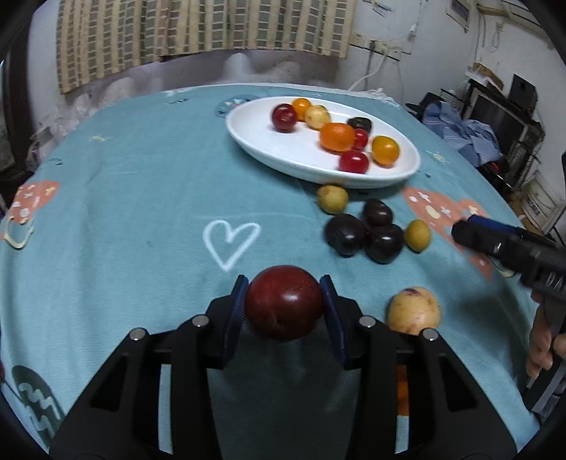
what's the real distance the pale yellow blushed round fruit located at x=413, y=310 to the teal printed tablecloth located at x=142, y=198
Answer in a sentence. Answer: I get 23.6 cm.
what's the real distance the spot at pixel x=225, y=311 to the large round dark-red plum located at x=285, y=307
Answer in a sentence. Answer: I get 2.7 cm.
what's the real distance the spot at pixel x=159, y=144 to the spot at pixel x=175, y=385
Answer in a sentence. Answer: I get 29.0 cm.
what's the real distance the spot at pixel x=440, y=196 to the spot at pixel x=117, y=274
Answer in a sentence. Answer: I get 34.9 cm.
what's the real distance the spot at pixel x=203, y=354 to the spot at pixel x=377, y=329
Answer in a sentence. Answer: I get 6.2 cm.
